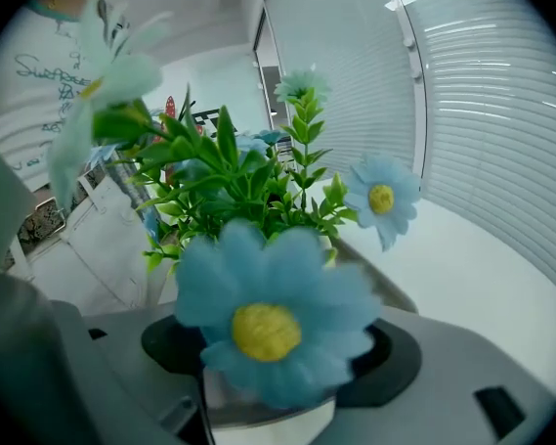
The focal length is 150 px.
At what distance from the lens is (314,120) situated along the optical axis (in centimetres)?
84.1

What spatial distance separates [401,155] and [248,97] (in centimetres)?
218.3

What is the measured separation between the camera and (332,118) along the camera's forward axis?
0.674m

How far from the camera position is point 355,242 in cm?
21.8

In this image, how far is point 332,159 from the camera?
2.687 ft

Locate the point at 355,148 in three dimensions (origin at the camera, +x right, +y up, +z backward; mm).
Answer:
(363, 352, -611)

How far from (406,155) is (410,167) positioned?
47mm

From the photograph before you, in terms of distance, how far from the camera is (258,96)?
1724 mm

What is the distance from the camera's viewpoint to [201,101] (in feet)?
5.277

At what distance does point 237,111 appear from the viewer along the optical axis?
70.44 inches

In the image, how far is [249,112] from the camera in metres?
1.825

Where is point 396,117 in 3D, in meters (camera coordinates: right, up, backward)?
(0.396, 0.354, -0.356)

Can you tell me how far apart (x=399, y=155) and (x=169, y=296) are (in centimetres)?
72.5

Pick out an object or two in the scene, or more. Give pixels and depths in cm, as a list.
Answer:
- white pot [169,289]: 19.6 cm
